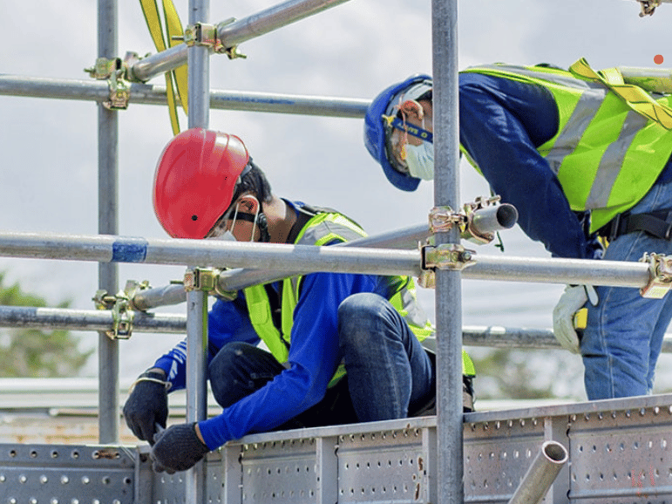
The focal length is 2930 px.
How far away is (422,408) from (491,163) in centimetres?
81

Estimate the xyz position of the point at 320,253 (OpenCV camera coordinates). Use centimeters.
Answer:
(-4, 0, 738)

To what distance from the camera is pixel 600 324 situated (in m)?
9.38

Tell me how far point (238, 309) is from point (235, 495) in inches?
68.7

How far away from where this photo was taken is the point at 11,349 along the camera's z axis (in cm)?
7985

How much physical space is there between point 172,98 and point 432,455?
15.2ft

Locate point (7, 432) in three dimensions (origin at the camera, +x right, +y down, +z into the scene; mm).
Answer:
(-3199, 1761, 28467)

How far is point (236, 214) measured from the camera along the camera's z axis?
1007cm

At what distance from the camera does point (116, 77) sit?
11.7 meters

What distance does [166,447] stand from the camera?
9315 mm

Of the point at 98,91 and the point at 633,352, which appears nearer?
the point at 633,352

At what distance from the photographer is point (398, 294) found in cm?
992

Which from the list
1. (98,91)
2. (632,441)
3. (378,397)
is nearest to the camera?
(632,441)

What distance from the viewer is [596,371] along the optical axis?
30.8 feet

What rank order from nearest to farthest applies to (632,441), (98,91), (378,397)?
1. (632,441)
2. (378,397)
3. (98,91)

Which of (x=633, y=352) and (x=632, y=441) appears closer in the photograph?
(x=632, y=441)

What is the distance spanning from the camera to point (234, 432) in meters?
9.08

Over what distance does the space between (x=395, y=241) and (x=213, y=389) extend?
1614 millimetres

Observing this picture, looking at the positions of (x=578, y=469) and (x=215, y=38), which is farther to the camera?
(x=215, y=38)

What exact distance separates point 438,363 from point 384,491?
0.47 meters

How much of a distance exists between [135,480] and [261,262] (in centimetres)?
331

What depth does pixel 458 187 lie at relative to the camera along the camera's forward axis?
7.54 meters

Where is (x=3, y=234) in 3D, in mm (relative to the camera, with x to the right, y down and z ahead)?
(-750, -40, 6590)
